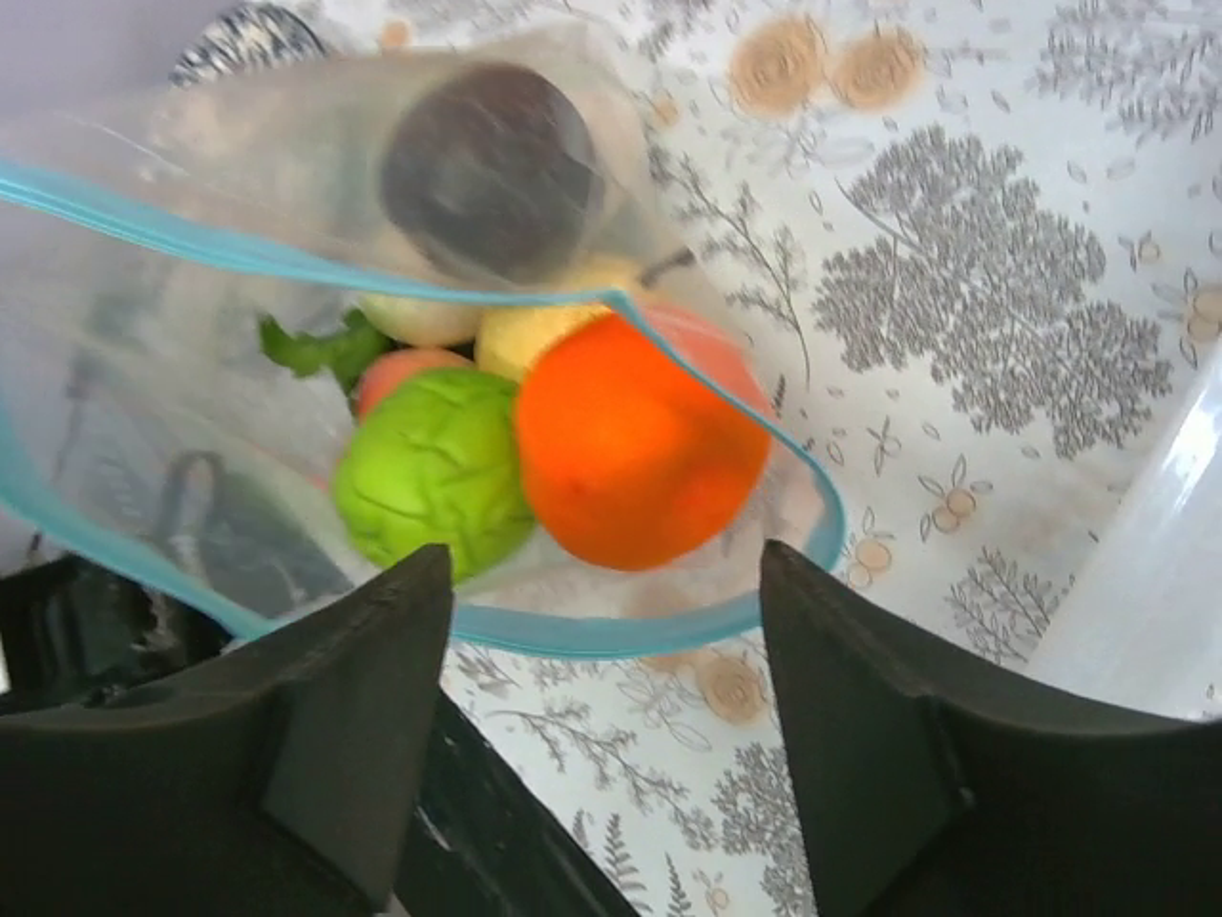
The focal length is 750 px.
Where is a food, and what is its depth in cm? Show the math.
Pixel: (642, 463)
Endpoints: (526, 379), (718, 530)
Apparent size = √((718 − 526)² + (530 − 379)²) = 244 px
Real size ≈ 6.9 cm
Distance from the camera = focal length × real size ÷ apparent size = 750 × 6.9 ÷ 244 = 21.2 cm
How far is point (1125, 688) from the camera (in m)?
0.234
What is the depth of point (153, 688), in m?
0.079
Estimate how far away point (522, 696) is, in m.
0.370
